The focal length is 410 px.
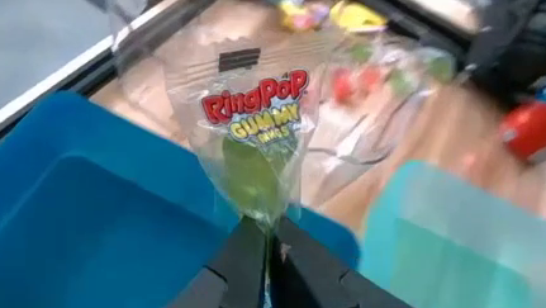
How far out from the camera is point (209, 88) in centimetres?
11.2

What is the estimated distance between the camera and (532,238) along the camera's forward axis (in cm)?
39.1

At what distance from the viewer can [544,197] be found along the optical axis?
1.610 ft

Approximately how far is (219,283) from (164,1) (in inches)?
17.44

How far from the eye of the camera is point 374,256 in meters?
0.377

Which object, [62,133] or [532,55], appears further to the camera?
[532,55]

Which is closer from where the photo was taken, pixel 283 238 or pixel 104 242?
pixel 283 238

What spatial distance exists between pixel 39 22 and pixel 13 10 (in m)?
0.116

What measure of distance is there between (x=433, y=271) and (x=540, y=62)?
31.0 cm

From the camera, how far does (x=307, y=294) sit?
0.225 ft

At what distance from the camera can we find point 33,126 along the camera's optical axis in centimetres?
27.8

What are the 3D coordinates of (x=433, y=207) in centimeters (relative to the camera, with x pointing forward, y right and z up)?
(39.8, 14.8, -5.0)

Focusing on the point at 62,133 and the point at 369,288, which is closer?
the point at 369,288

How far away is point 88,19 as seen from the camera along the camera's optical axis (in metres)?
1.639

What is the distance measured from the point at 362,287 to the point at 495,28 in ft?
2.118

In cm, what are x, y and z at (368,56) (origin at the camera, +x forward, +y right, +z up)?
(53.7, 11.8, 12.3)

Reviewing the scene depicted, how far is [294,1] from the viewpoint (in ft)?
1.676

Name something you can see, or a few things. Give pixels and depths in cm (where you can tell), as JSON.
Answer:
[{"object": "blue bin", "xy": [63, 238], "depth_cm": 29.4}, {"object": "Ring Pop gummy packet", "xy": [257, 124]}]
